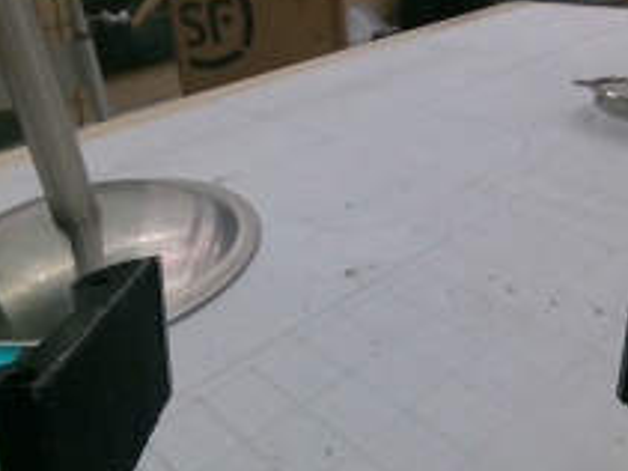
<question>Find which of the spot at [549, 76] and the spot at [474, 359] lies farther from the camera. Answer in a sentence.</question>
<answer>Of the spot at [549, 76] and the spot at [474, 359], the more remote from the camera is the spot at [549, 76].</answer>
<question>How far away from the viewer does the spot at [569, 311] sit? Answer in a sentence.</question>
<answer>From where the picture was taken, the spot at [569, 311] is about 21.3 cm away.</answer>
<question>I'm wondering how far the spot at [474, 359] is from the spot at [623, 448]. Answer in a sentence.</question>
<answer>A string stretched from the spot at [623, 448] to the spot at [474, 359] would measure 5.0 cm.</answer>
